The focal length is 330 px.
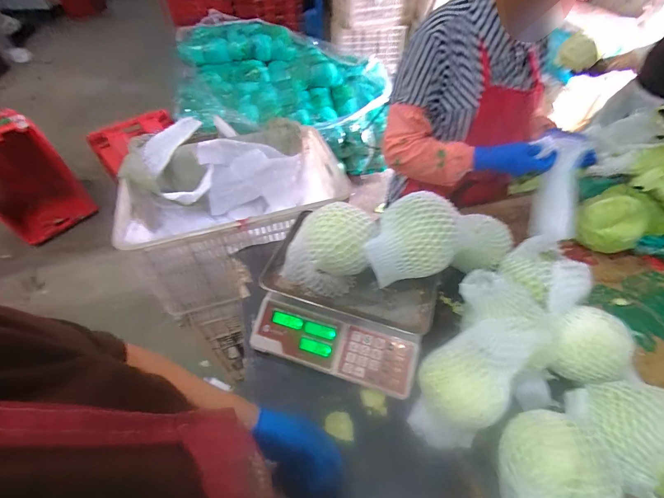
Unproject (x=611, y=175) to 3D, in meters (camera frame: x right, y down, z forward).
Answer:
(0.829, -0.217, 0.965)

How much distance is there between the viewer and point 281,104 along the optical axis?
1.927m

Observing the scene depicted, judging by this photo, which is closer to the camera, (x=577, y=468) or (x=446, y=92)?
(x=577, y=468)

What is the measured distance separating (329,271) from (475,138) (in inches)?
19.41

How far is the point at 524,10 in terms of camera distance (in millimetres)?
619

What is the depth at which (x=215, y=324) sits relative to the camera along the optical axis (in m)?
1.062

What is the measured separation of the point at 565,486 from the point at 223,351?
1.015 metres

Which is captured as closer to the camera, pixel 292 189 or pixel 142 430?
pixel 142 430

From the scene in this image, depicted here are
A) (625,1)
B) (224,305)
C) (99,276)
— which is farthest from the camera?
(625,1)

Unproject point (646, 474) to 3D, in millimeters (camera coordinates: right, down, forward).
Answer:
(404, 290, 419)

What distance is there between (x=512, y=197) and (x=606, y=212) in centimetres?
25.0

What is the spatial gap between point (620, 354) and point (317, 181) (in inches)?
35.24

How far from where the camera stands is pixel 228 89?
206.0cm

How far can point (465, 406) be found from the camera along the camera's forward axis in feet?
1.603

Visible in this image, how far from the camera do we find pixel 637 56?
3.485ft

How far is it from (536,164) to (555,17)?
29.0 cm

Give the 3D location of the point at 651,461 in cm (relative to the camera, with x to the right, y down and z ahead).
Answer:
(40.8, 27.1, 41.6)

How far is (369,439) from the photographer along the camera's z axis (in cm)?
55.0

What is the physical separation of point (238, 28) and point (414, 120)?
7.129 feet

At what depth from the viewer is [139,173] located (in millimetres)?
943

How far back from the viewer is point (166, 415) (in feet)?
0.805

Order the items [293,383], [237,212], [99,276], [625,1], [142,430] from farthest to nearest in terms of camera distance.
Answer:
[625,1]
[99,276]
[237,212]
[293,383]
[142,430]

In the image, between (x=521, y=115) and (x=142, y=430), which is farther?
(x=521, y=115)
